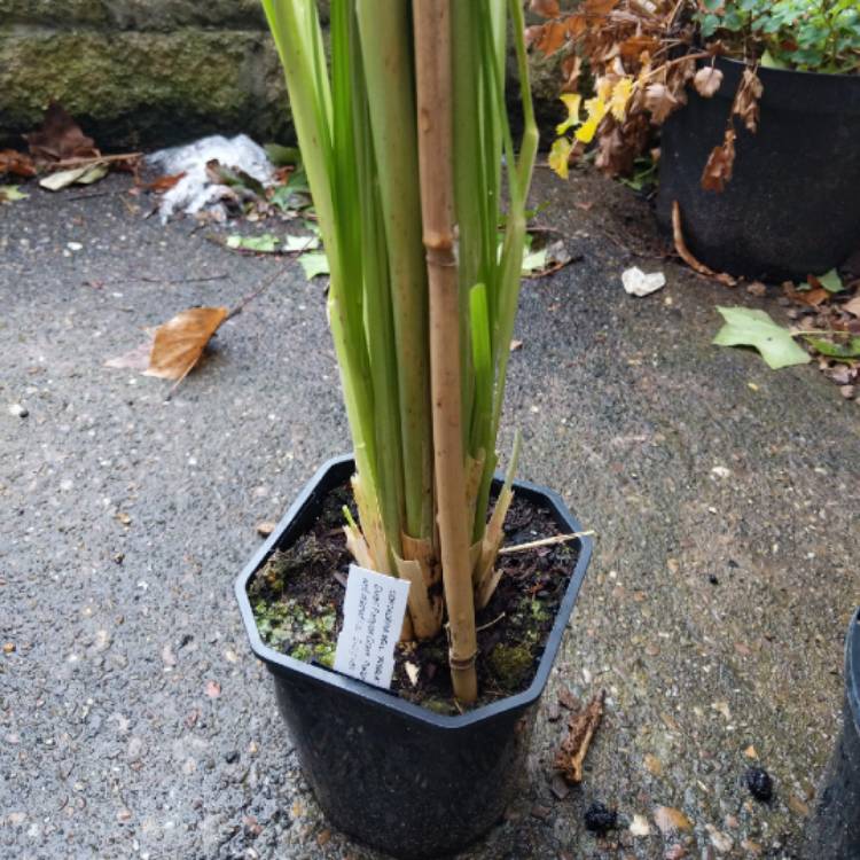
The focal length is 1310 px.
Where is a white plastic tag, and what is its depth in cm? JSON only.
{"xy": [370, 625], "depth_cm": 58.9}
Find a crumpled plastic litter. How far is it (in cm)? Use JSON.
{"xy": [196, 172], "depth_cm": 125.5}
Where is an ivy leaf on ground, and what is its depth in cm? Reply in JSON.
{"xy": [759, 336], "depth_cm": 105.5}
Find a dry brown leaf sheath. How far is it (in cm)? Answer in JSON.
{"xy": [579, 739], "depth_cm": 72.9}
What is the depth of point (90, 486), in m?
0.892
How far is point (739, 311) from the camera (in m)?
1.093
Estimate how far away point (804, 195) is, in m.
1.084
